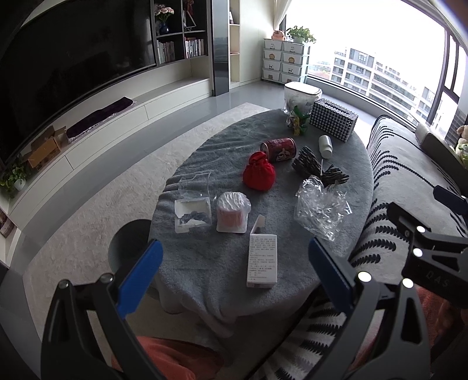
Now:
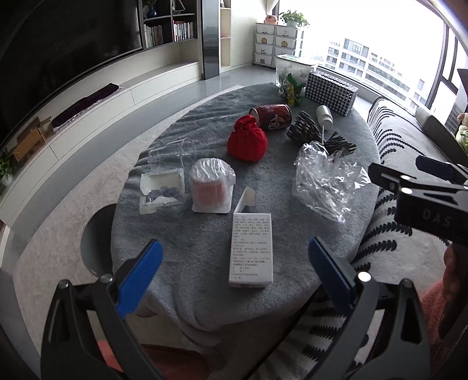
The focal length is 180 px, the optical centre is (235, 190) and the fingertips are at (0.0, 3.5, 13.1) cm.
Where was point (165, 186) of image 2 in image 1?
[195, 211]
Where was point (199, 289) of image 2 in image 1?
[223, 289]
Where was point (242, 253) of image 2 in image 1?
[256, 263]
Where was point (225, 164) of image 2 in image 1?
[244, 196]
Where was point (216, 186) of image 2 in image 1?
[237, 214]
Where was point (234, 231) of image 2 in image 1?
[250, 247]
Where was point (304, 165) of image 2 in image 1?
[303, 197]
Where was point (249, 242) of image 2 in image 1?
[261, 255]
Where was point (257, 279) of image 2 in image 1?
[266, 280]
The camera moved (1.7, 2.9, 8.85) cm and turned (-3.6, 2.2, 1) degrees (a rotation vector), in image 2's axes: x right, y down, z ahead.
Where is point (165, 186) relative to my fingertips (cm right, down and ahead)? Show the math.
Same point in image 1: (195, 211)
Lens distortion: too large to triangulate
Depth by eye ≈ 27.8 cm
Right of the camera ≈ -11.4 cm
Down from the camera ≈ -0.6 cm
From the fingertips = (right, down, depth) − fingertips = (-11.4, -0.6, 27.8) − (0.0, 3.5, 13.1) = (-11.4, -4.1, 14.7) cm
Is that point where the fingertips would close? no
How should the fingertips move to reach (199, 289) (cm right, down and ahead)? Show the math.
Same point in image 1: (223, 289)
Lens distortion: too large to triangulate
Depth by eye ≈ 20.4 cm
Right of the camera ≈ -4.6 cm
Down from the camera ≈ 12.9 cm
From the fingertips = (right, down, depth) − fingertips = (-4.6, 12.9, 20.4) − (0.0, 3.5, 13.1) = (-4.6, 9.4, 7.3) cm
Is that point where the fingertips would close? no
